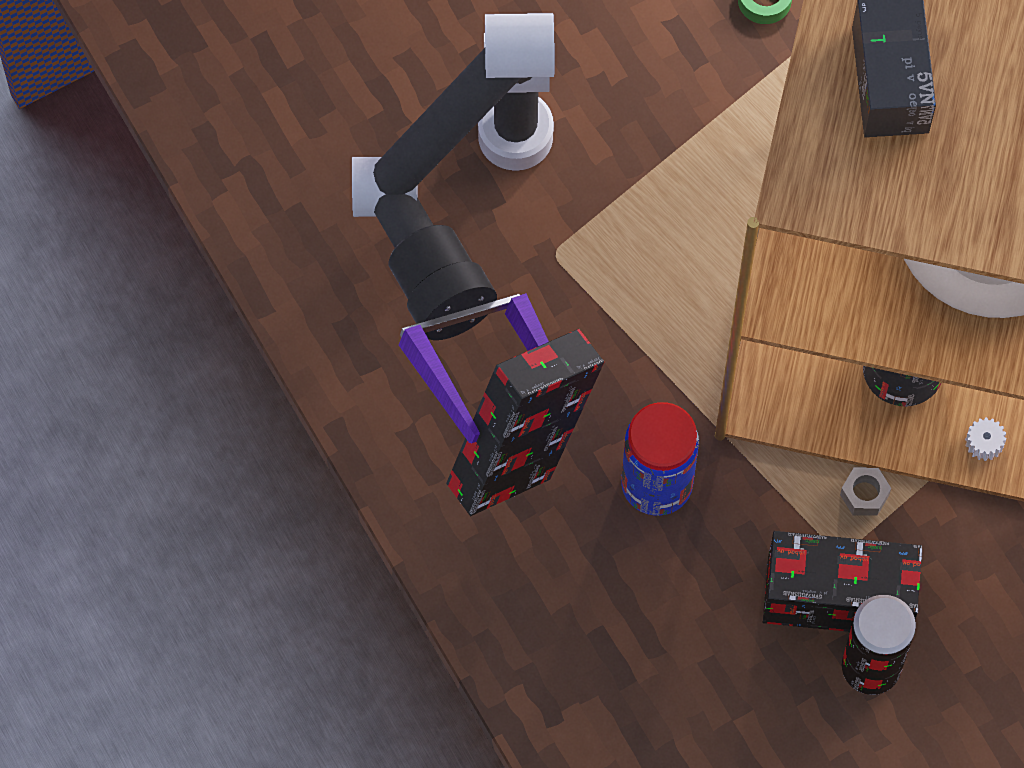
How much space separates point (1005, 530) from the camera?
358.8cm

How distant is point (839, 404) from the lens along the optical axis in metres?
3.620

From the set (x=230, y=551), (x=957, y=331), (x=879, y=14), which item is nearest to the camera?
(x=879, y=14)

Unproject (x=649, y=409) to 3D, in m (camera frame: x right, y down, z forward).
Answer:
(0.120, 0.022, 3.486)

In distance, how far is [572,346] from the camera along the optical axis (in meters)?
3.408

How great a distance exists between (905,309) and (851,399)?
246 mm

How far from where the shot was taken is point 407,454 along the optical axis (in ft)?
11.848

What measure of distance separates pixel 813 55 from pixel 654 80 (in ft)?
1.805

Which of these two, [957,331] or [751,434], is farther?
[751,434]

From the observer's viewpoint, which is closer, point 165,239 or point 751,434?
point 751,434

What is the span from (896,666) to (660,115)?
1.957 ft

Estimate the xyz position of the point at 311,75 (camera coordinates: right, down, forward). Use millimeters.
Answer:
(-188, -289, 3743)

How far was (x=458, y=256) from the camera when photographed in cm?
351.2

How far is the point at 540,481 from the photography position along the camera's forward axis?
11.618ft

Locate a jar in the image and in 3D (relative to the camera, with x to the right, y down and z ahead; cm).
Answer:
(659, 459), at (12.8, 6.6, 346.9)

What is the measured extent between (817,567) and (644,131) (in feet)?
1.572

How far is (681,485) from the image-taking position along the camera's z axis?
3.526 m

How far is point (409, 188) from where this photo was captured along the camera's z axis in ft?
11.626
